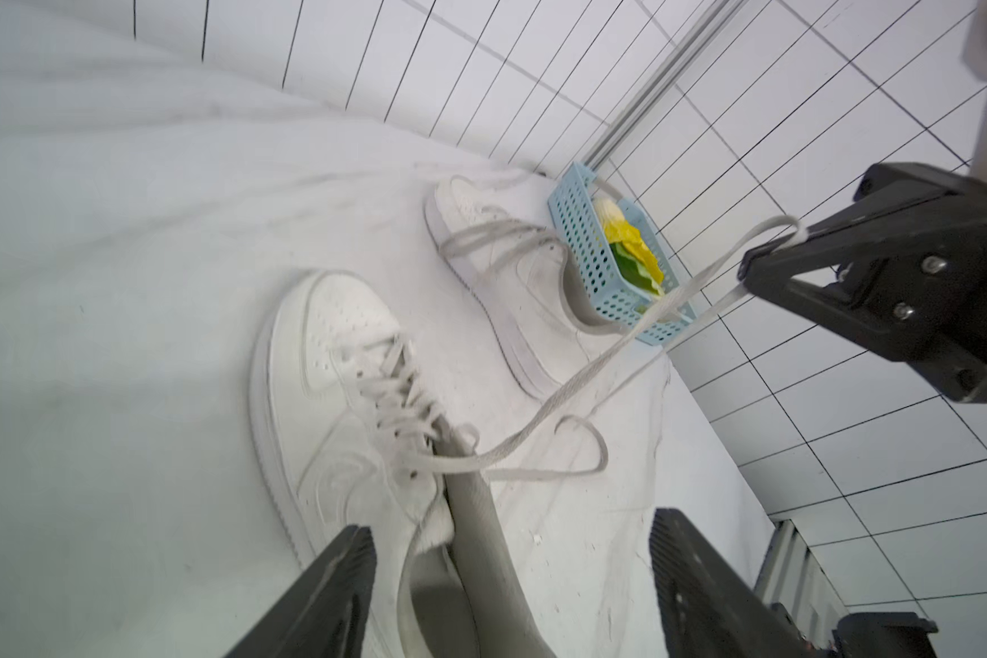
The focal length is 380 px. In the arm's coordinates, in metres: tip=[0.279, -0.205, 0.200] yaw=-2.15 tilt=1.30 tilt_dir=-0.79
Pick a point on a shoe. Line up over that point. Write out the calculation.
Shoe: pixel (507, 256)
Going straight down, the gripper lands at: (290, 628)
Error right in the picture ≈ 0.091 m
Error up in the picture ≈ 0.277 m
Picture right, in the arm's axes = (cos(yaw), sin(yaw)) = (cos(-2.15), sin(-2.15)) = (-0.547, -0.837)
Picture up, in the arm's axes = (-sin(yaw), cos(yaw)) = (0.837, -0.547)
Move = error right × picture right + error up × picture up = 0.091 × (-0.547, -0.837) + 0.277 × (0.837, -0.547) = (0.182, -0.228) m
New position = tip + move = (0.279, -0.205) + (0.182, -0.228) = (0.461, -0.433) m
Distance to move = √(0.182² + (-0.228)²) = 0.292 m
Lined up already (within 0.02 m)? 0.292 ≥ 0.02, so no
